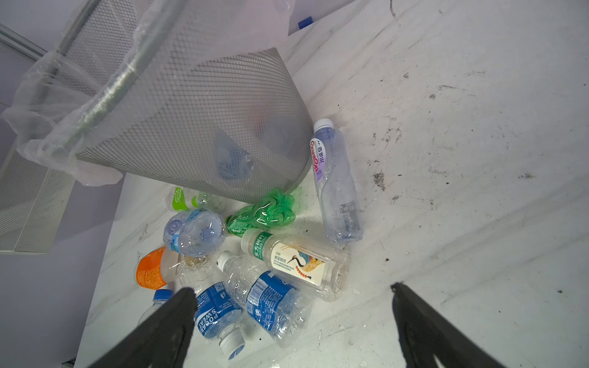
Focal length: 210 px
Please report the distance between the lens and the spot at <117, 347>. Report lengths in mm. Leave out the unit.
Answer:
63
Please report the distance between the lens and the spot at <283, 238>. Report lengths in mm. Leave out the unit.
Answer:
294
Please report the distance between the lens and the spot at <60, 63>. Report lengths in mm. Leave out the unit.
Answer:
249
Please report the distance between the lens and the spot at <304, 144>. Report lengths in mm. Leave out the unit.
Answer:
346
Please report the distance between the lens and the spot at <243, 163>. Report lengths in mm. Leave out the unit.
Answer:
265
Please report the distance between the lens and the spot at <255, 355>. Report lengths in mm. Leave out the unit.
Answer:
315
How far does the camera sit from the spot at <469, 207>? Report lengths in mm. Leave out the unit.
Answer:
252
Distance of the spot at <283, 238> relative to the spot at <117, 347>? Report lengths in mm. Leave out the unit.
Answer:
238
